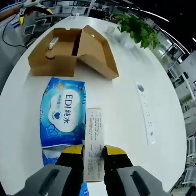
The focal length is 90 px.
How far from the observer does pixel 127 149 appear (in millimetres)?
227

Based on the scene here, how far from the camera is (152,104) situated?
35.9 cm

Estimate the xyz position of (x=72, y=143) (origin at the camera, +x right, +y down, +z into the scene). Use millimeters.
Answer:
(-53, 96, 160)

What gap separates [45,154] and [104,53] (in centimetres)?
46.4

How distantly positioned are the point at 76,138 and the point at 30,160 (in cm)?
15.8

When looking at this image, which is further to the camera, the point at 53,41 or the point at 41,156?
the point at 53,41

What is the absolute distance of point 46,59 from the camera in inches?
7.71

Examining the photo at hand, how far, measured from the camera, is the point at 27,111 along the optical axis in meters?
0.19

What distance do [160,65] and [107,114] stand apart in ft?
2.95

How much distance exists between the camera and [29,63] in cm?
19.0

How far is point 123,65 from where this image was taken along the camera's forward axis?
422 mm

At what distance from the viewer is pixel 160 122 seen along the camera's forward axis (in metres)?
0.33

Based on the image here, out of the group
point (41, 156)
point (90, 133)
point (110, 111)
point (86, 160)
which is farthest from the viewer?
point (110, 111)

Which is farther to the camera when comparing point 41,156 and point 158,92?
point 158,92

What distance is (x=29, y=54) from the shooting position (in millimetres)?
282

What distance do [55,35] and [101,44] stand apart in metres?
0.27

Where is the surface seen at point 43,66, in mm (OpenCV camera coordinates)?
(-167, -102, 216)
